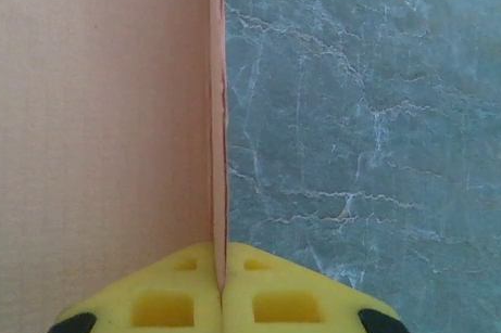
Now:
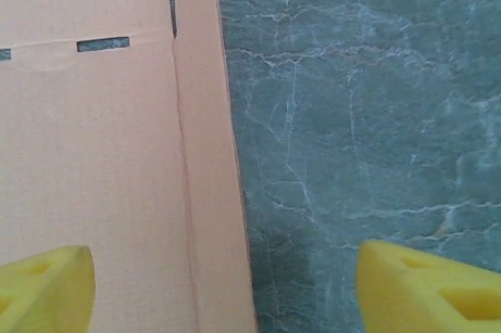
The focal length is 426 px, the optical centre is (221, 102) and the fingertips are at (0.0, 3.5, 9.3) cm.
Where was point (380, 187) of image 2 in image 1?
[310, 168]
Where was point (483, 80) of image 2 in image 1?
[378, 95]
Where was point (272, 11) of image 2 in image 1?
out of view
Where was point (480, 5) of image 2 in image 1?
[384, 35]
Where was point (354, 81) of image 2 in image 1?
[304, 66]
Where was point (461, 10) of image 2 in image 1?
[374, 33]
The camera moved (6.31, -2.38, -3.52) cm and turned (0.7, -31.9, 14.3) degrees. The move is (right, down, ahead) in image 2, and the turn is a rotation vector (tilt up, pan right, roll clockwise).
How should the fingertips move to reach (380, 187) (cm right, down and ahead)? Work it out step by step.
Same point in image 1: (310, 168)
Lens distortion: small
Without the rotation = (310, 168) rotated by (-0.7, 31.9, -14.3) degrees = (649, 128)
Disparity in x = 649 − 380 = 269 px
Pixels from centre = 649 − 221 = 428 px
Depth = (focal length × move right − pixels from centre × move ahead) ÷ disparity = (426 × 6.31 − 428 × (-3.52)) ÷ 269 = (2688.06 − (-1506.56)) ÷ 269 = 4194.62 ÷ 269 = 15.6 cm
Right of the camera = (x − centre x) × depth ÷ focal length = (380 − 221) × 15.6 ÷ 426 = 5.8 cm
Down from the camera = (y − centre y) × depth ÷ focal length = (187 − 102) × 15.6 ÷ 426 = 3.1 cm
Offset = (right, down, depth) − fingertips = (5.8, 3.1, 15.6) − (0.0, 3.5, 9.3) = (5.8, -0.4, 6.3) cm
Is that point where the fingertips would close? no
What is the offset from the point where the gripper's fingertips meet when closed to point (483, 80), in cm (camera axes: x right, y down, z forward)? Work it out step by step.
Same point in image 1: (378, 95)
Lens distortion: small
Without the rotation = (378, 95) rotated by (-0.7, 31.9, -14.3) degrees = (753, -1)
Disparity in x = 753 − 483 = 270 px
Pixels from centre = 753 − 221 = 532 px
Depth = (focal length × move right − pixels from centre × move ahead) ÷ disparity = (426 × 6.31 − 532 × (-3.52)) ÷ 270 = (2688.06 − (-1872.64)) ÷ 270 = 4560.7 ÷ 270 = 16.9 cm
Right of the camera = (x − centre x) × depth ÷ focal length = (483 − 221) × 16.9 ÷ 426 = 10.4 cm
Down from the camera = (y − centre y) × depth ÷ focal length = (80 − 102) × 16.9 ÷ 426 = -0.9 cm
Offset = (right, down, depth) − fingertips = (10.4, -0.9, 16.9) − (0.0, 3.5, 9.3) = (10.4, -4.4, 7.6) cm
Is that point where the fingertips would close? no
